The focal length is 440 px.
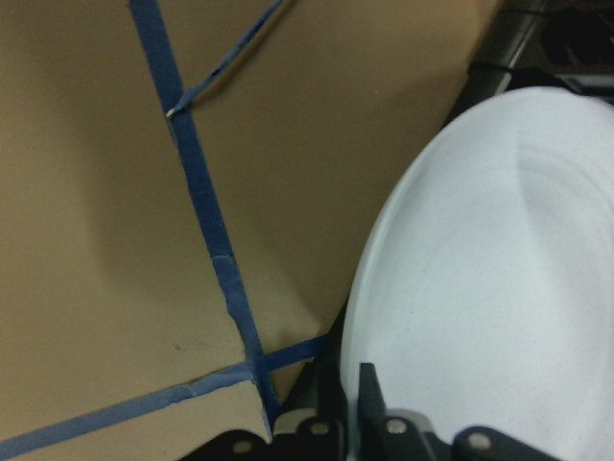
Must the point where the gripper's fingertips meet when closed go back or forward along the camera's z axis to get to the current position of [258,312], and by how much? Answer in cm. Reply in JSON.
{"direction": "forward", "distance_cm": 4.4}

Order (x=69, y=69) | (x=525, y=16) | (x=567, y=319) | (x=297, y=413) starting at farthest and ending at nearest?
(x=567, y=319)
(x=525, y=16)
(x=69, y=69)
(x=297, y=413)

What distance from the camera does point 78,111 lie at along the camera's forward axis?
0.16m

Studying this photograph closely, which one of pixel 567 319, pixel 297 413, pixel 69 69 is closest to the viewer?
pixel 297 413

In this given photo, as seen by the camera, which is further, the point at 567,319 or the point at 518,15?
the point at 567,319

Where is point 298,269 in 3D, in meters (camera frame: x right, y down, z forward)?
(-0.005, 0.017, 0.203)

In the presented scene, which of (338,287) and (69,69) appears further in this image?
(338,287)

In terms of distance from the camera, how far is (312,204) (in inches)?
7.71

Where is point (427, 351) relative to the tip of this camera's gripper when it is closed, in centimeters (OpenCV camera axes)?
(3.9, -0.6, 3.5)

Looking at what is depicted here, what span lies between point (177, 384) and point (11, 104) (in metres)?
0.13

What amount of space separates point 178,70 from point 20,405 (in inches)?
6.14

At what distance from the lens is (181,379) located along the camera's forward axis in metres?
0.20

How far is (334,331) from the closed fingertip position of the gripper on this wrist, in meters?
0.05

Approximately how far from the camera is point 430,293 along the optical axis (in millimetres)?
192

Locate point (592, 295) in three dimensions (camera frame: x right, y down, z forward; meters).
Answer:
(0.139, 0.031, 0.219)

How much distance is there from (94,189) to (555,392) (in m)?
0.23

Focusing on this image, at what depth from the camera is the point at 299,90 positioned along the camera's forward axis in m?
0.18

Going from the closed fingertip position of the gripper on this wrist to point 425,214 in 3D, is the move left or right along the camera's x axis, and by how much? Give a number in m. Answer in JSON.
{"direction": "right", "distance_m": 0.035}

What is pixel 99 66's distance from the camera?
0.16 m

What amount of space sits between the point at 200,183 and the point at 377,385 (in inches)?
4.08

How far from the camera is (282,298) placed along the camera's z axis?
0.20 meters

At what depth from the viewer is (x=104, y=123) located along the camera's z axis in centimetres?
16.8

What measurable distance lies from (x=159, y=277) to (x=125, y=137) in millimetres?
59

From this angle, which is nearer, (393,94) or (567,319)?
(393,94)

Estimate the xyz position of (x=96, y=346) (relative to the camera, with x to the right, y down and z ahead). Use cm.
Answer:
(-9.1, 4.9, 19.1)

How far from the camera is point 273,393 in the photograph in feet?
0.72

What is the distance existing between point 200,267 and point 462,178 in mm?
116
